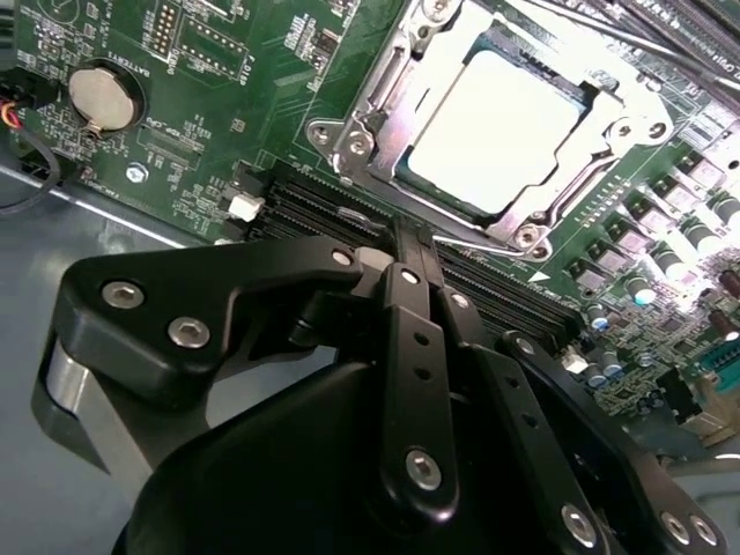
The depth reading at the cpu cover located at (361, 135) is 146 mm.
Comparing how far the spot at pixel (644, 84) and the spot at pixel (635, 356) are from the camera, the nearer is the spot at pixel (644, 84).
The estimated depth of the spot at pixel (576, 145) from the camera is 145 mm.
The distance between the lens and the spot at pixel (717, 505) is 171 mm.
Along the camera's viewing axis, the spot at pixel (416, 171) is 151 mm out.
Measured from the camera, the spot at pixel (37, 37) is 140 mm away.
